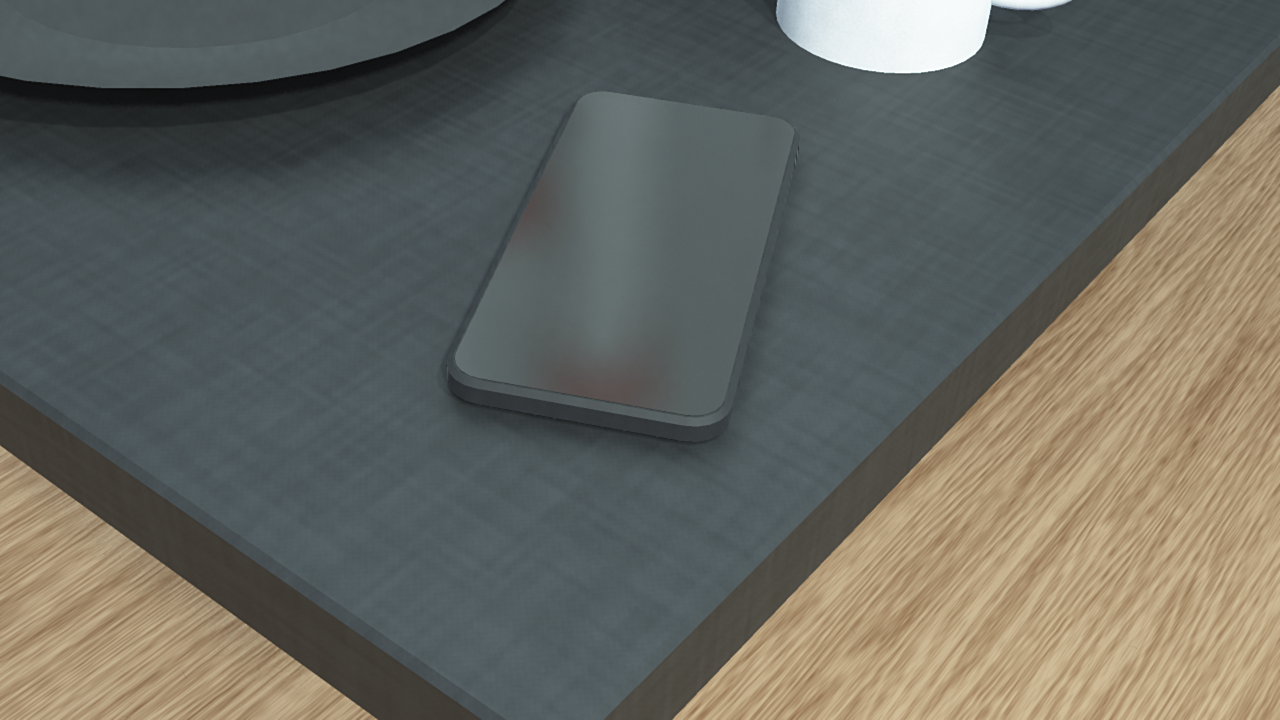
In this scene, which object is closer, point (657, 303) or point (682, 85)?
point (657, 303)

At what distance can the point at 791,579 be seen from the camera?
1.241ft

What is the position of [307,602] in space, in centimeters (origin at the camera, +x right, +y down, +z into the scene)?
(-7.2, 5.3, 34.2)

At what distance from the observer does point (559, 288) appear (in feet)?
1.36

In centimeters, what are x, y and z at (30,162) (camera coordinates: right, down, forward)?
(-17.9, -5.8, 46.2)

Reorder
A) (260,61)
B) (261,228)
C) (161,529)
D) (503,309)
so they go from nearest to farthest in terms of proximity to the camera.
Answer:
(161,529)
(503,309)
(261,228)
(260,61)

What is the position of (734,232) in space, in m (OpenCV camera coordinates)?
(0.026, -0.036, 0.438)

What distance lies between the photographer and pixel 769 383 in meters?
0.40

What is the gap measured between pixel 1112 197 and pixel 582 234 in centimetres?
16.6

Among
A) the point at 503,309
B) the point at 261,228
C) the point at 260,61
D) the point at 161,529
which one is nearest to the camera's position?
the point at 161,529

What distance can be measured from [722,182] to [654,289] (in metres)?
0.06

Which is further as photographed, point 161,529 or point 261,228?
point 261,228

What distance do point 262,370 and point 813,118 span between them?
7.98 inches

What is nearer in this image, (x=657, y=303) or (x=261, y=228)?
(x=657, y=303)

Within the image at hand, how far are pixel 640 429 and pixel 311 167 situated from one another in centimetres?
15.0

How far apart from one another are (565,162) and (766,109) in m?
0.08

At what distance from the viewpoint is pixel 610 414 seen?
1.247ft

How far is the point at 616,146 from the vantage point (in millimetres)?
470

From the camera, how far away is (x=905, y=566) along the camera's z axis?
1.28 meters

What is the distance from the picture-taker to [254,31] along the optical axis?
1.713 ft

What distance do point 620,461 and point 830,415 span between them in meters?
0.06

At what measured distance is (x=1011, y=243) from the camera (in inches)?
17.95

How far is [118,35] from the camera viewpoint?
51.5 centimetres
